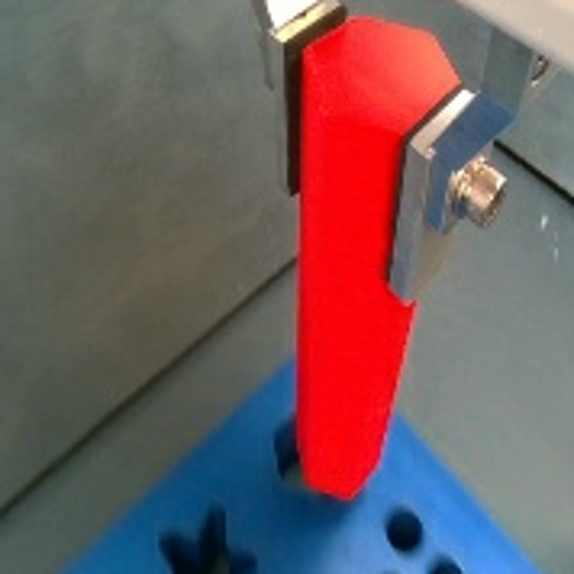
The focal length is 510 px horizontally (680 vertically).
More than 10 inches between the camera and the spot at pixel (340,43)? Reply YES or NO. NO.
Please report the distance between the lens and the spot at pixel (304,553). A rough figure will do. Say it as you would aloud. Nine inches.
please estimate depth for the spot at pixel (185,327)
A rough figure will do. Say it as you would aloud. Thirteen inches.
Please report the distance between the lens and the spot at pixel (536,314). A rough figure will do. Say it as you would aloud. Fifteen inches.
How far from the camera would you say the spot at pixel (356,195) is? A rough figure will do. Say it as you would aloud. Five inches.
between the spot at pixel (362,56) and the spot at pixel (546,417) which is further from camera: The spot at pixel (546,417).
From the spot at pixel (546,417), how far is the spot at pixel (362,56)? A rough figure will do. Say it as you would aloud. Eleven inches.
